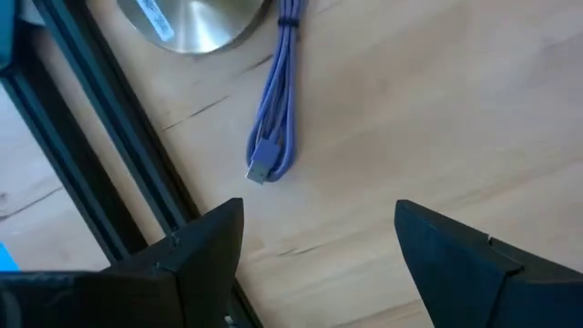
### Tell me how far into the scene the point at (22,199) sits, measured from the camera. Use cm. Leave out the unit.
24.4

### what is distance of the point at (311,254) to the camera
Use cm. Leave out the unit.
21.5

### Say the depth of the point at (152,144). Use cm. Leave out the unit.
21.3

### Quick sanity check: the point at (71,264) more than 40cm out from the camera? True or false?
False.

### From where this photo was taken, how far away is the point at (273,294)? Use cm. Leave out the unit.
22.7

